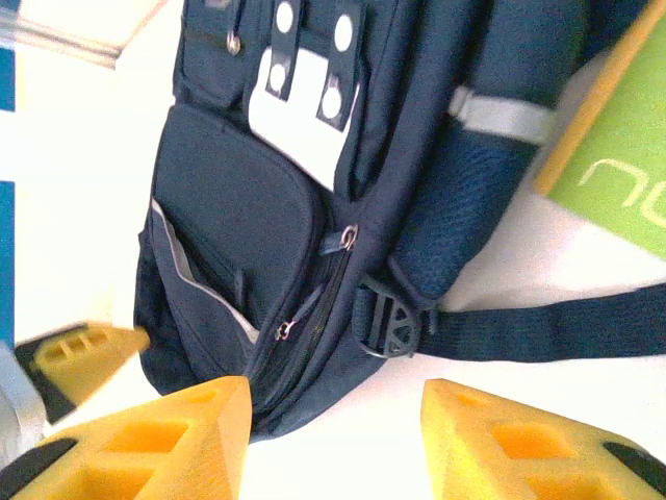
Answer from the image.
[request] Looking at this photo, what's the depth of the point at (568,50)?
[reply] 5.2 inches
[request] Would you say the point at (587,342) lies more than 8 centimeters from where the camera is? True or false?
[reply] true
